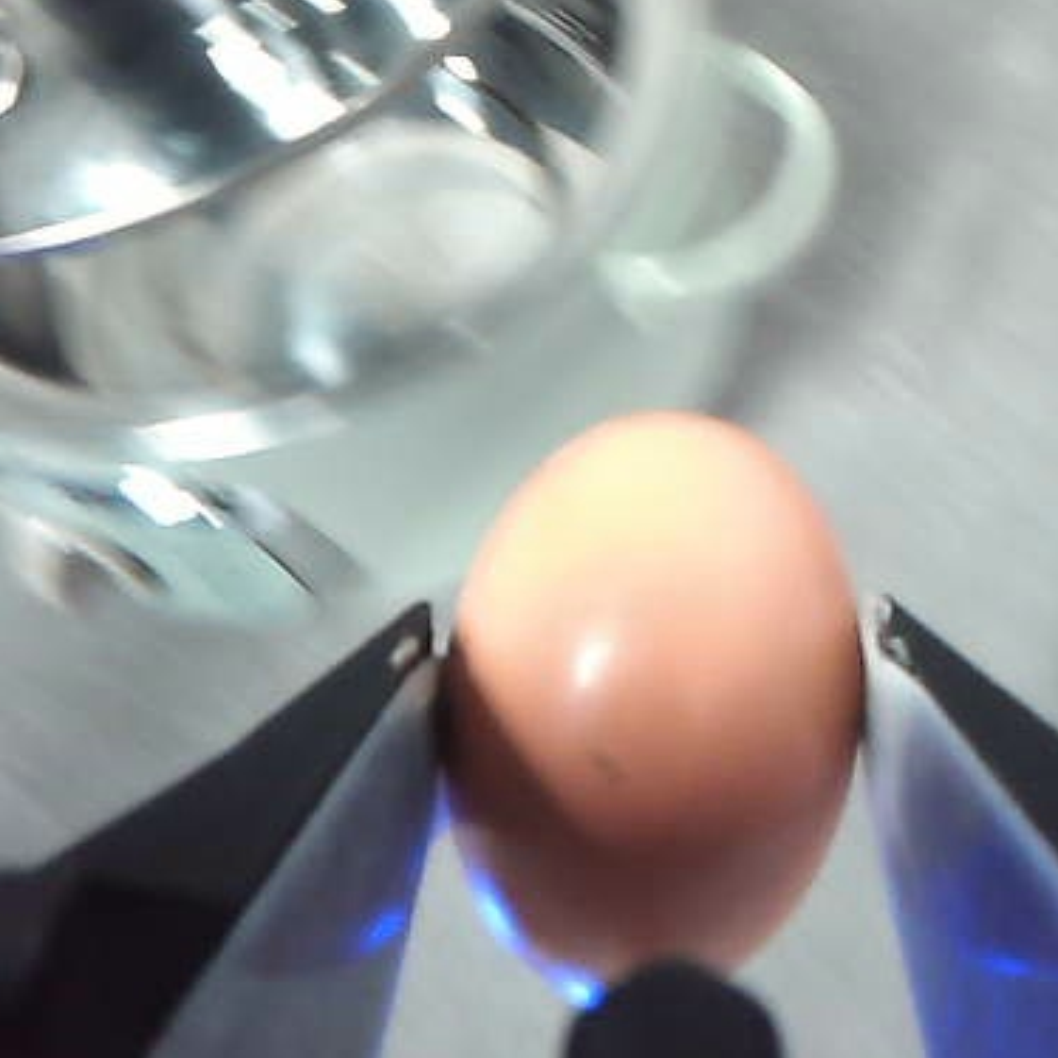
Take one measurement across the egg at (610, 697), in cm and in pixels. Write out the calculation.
True span ~ 3.9 cm
Edges: (445, 697), (861, 697)
Apparent span = 861 - 445 = 416 px
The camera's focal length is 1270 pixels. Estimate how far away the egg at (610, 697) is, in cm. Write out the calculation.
Depth = focal length * true span / apparent span = 1270 * 3.9 / 416 = 11.9 cm
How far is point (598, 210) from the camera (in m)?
0.30
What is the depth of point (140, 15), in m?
0.41
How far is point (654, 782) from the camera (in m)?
0.11
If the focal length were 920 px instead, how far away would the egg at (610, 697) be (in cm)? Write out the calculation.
Depth = focal length * true span / apparent span = 920 * 3.9 / 416 = 8.6 cm
